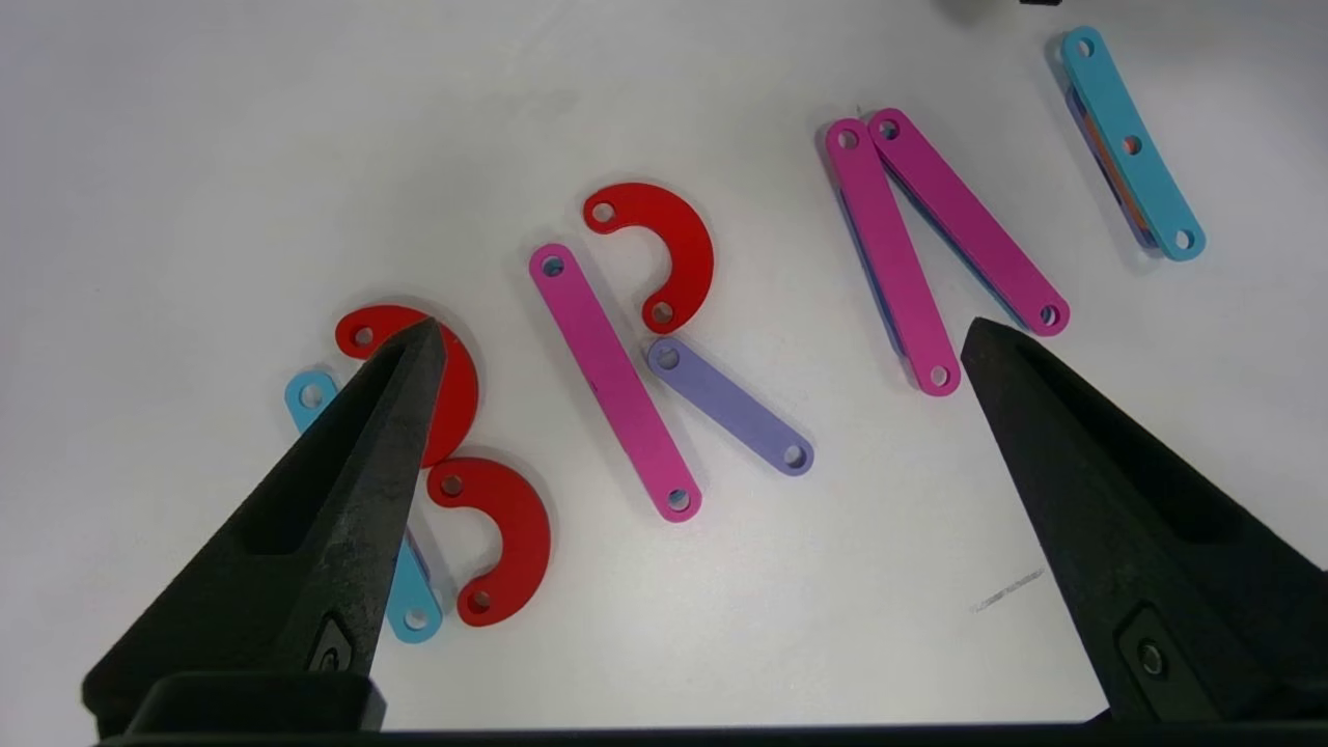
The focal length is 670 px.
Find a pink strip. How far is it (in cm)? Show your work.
Position in the image: (555, 271)
Edge pixels: (541, 246), (687, 518)
Size in the image = sqrt((687 - 541)^2 + (518 - 246)^2) = 309 px
Actual size ≈ 13.1 cm
Distance from the camera = focal length * actual size / size in the image = 670 * 13.1 / 309 = 28.4 cm
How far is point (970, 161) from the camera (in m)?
0.311
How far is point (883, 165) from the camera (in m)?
0.305
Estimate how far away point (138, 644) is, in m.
0.065
